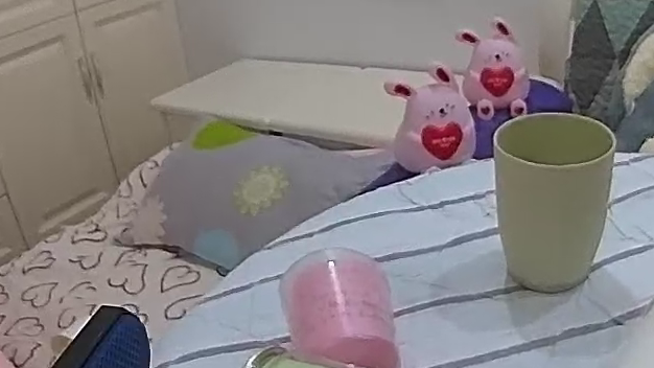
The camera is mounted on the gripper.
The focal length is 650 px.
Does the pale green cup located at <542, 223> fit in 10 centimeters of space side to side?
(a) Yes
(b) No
a
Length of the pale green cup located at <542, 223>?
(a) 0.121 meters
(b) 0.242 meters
a
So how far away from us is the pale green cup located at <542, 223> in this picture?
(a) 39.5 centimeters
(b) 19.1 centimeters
a
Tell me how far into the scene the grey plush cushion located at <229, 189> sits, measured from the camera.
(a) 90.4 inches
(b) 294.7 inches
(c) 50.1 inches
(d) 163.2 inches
c
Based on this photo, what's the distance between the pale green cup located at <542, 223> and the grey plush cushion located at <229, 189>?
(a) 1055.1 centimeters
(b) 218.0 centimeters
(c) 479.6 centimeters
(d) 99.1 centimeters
d
